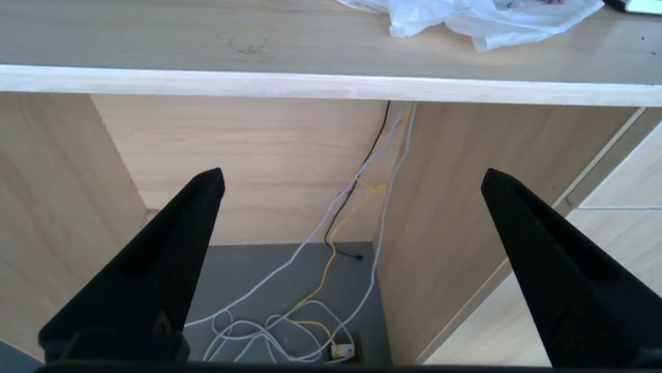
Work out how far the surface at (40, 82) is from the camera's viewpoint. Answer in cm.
The surface at (40, 82) sits about 22.3 cm away.
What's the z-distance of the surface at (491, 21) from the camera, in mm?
It's about 246 mm away.
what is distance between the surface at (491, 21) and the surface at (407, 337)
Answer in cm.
About 80.1 cm.
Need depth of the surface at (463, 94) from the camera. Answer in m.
The surface at (463, 94) sits about 0.261 m away.
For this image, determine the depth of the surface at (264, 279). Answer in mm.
Roughly 1103 mm.
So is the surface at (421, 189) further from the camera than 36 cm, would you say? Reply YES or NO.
YES
